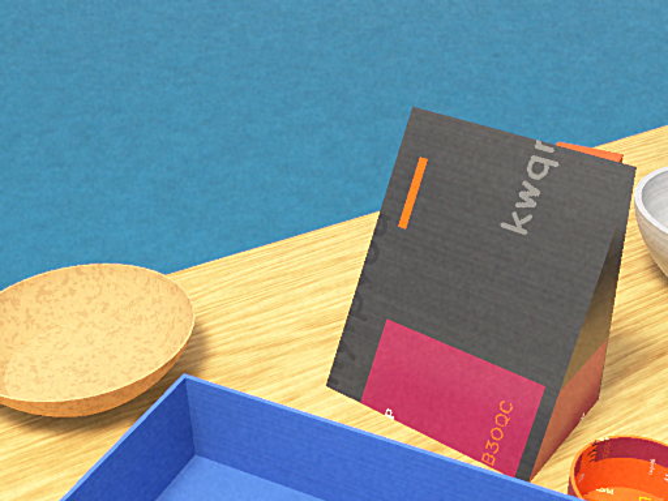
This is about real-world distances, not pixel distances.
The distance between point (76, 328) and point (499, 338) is 22.3 centimeters.
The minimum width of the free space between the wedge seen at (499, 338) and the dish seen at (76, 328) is 6.8 centimeters.
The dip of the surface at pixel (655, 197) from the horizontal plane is 71°.
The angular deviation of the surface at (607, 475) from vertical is 1°.
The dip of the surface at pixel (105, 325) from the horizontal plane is 0°.
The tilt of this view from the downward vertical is 59°.
